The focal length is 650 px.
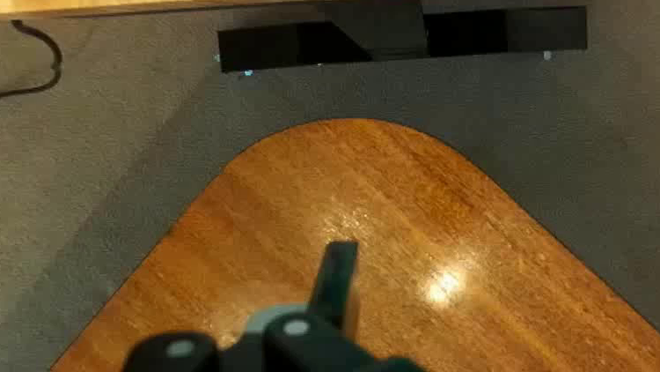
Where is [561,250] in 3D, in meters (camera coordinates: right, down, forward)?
(0.171, 0.048, 0.461)

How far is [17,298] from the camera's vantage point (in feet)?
4.904

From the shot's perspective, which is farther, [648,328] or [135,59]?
[135,59]

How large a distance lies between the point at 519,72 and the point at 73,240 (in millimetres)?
1008

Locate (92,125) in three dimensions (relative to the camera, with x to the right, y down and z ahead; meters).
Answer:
(-0.491, -0.126, 1.426)

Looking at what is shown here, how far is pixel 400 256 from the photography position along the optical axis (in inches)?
18.86

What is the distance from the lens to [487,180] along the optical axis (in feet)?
1.526

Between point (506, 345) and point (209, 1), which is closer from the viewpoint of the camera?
point (506, 345)

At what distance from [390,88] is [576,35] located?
38.5cm

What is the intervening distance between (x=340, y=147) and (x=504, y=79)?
2.939 ft

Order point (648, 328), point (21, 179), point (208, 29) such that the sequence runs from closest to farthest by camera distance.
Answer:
1. point (648, 328)
2. point (208, 29)
3. point (21, 179)

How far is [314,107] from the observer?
1.352 meters

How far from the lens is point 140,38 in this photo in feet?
4.562

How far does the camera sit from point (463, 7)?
126.4cm

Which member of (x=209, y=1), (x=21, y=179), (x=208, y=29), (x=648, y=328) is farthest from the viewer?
(x=21, y=179)

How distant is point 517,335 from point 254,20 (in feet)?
3.351

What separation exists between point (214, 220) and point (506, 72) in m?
0.937

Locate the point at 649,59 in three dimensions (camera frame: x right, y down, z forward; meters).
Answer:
(0.640, -0.254, 1.234)

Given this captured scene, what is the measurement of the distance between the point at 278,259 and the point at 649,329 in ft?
0.929

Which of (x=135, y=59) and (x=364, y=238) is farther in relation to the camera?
(x=135, y=59)

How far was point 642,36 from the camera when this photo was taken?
1.232 meters

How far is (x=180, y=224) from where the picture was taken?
50.7 cm

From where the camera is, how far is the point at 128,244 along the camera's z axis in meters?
1.439
